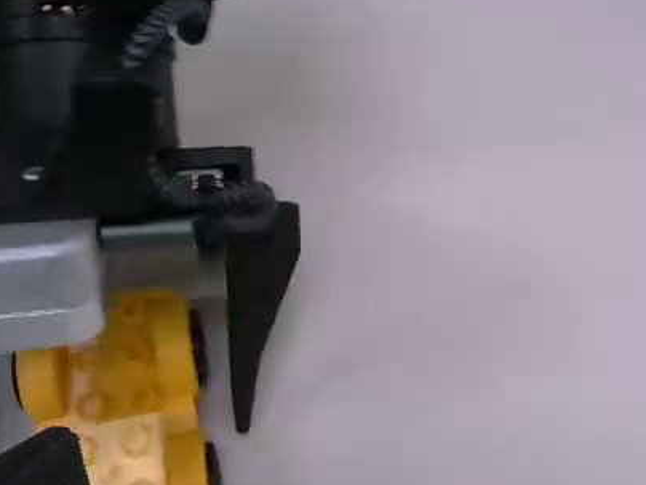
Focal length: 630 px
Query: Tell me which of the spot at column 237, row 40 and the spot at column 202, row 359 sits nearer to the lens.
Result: Going with the spot at column 202, row 359.
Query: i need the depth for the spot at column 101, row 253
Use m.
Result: The depth is 0.140 meters.
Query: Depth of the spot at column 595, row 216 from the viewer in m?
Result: Depth: 0.287 meters.
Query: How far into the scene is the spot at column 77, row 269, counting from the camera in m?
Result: The spot at column 77, row 269 sits about 0.132 meters away.
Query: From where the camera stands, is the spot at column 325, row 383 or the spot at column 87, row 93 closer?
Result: The spot at column 87, row 93, by the look of it.
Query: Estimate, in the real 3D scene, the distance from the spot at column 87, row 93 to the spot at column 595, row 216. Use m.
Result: Just about 0.232 meters.
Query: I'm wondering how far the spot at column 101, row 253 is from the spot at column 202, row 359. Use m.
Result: approx 0.104 meters
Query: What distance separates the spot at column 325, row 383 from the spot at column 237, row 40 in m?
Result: Around 0.165 meters.
